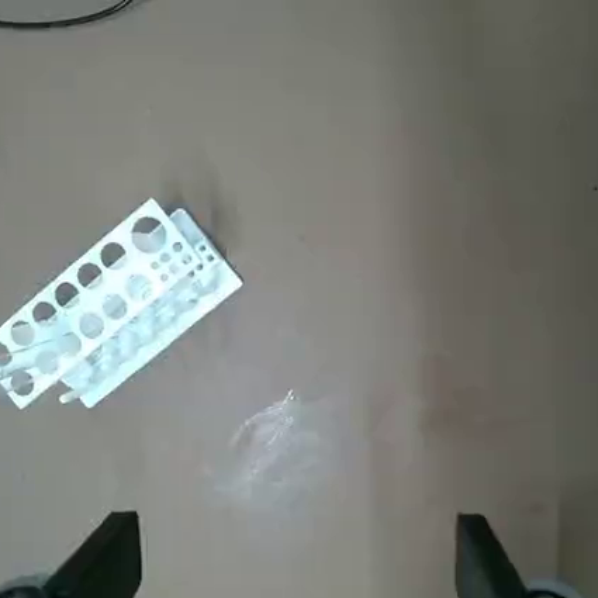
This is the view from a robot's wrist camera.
the white rack overall length:
24.0 cm
the white rack depth value:
48.4 cm
